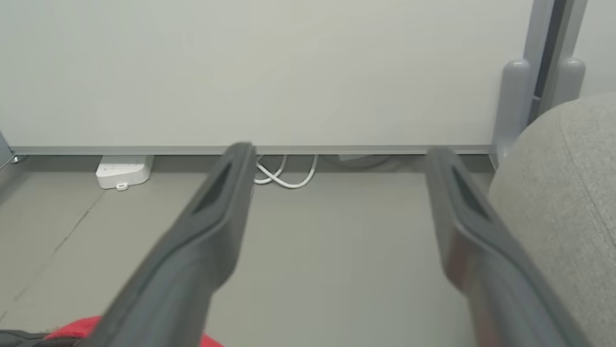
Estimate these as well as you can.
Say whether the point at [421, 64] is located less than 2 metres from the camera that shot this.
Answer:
Yep
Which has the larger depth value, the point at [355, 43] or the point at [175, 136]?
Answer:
The point at [175, 136] is further.
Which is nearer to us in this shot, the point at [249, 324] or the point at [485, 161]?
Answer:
That's the point at [249, 324].
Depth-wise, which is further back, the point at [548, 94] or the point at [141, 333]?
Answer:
The point at [548, 94] lies farther out.
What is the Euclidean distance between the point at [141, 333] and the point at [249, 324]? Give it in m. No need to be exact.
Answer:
0.59 metres
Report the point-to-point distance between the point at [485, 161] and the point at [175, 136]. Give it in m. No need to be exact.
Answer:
approx 0.58 metres
